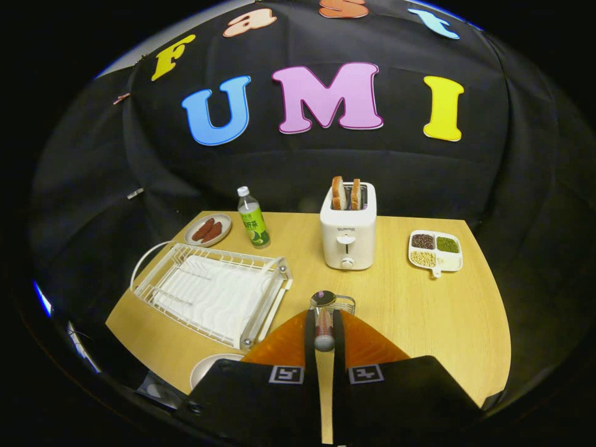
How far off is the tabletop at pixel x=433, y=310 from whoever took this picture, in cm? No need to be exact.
31 cm
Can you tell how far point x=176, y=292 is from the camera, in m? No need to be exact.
0.49 m
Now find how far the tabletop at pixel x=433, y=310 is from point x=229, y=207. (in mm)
912 mm
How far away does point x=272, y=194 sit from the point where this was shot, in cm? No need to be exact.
83 cm
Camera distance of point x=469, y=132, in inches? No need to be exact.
18 in
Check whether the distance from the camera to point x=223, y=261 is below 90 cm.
Yes
